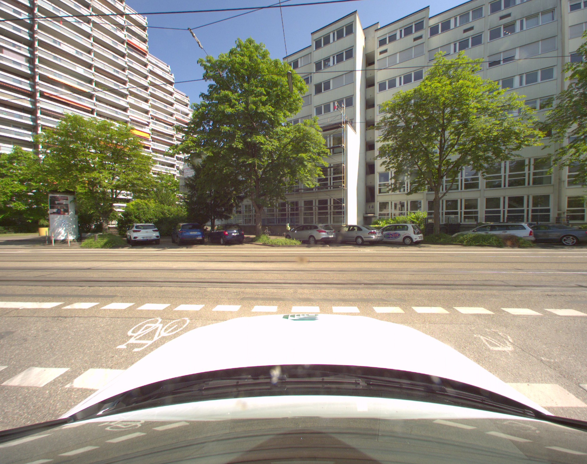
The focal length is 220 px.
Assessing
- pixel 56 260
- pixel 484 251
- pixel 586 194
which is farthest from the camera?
pixel 586 194

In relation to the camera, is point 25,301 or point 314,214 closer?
point 25,301

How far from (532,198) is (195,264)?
103ft

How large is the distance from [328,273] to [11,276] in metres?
9.38

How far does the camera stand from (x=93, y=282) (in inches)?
226

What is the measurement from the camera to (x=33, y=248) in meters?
15.2

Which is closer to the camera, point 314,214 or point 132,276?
point 132,276

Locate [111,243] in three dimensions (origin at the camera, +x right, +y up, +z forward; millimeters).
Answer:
(-12838, -866, 15181)

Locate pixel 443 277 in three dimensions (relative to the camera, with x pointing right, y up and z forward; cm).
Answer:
(393, -124, 590)

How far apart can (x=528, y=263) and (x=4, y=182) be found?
50558mm

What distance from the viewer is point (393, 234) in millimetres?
15522

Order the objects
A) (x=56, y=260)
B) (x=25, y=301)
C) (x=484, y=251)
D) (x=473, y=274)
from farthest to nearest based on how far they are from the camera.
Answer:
(x=484, y=251) → (x=56, y=260) → (x=473, y=274) → (x=25, y=301)

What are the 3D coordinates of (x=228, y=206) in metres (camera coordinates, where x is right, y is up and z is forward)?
(-6.73, 2.34, 21.28)

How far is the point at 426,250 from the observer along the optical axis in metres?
12.1

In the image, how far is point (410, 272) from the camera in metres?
6.53

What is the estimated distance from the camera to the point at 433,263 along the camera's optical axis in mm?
7996

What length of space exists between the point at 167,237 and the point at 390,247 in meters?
20.9

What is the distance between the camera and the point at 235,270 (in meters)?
7.02

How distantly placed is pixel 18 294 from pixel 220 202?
52.9ft

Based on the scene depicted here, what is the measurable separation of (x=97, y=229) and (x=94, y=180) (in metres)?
10.6

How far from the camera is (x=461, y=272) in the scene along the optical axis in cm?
642

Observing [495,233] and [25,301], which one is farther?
[495,233]

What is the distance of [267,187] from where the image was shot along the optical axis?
17.0m
